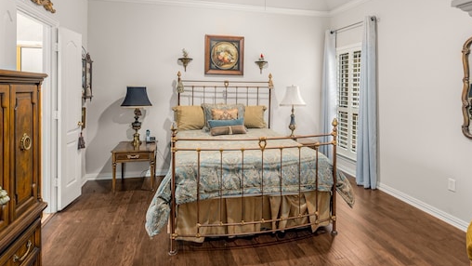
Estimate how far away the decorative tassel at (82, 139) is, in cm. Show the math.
Edges: (81, 131), (81, 149)
Real size ~ 24.7 cm
Size in pixels = 149 - 131 = 18 px
Focal length ~ 300 px
Distance from the camera = focal length * real size / size in pixels = 300 * 24.7 / 18 = 411.7 cm
